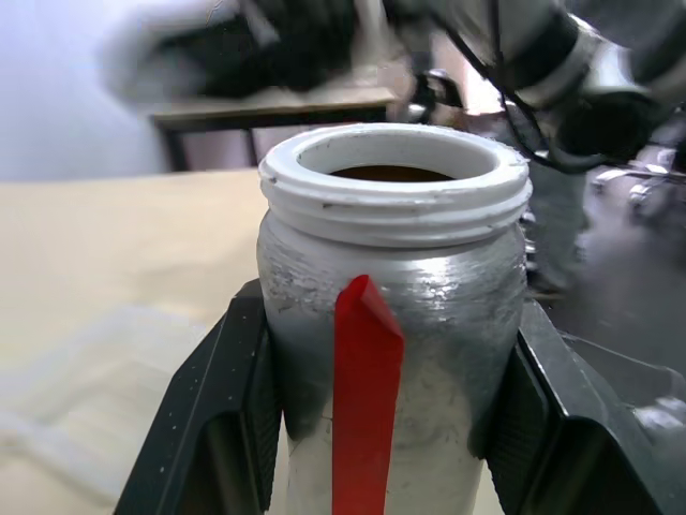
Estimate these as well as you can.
Judging by depth only, is the jar located at (391, 355) nearer to the viewer than the spot at (628, 130)? -> yes
Taking depth into account, what's the distance between the jar located at (391, 355) and the spot at (340, 141)? (Unit: mm) -> approx. 40mm
How far is the spot at (461, 368) from where the picture was taken? (Unit: mm) -> approx. 61mm
Next, the distance between the spot at (316, 498) and the spot at (262, 350). (Unit: mm) -> approx. 33mm
Less than 100mm between the lens and the spot at (538, 461)? -> yes
From the camera, how far is the spot at (262, 350)? (Unit: mm) -> approx. 68mm
How far is the spot at (340, 141) from where the picture was taken? (Unit: mm) -> approx. 77mm
The spot at (316, 498) is how far from the camera? (Unit: mm) -> approx. 79mm
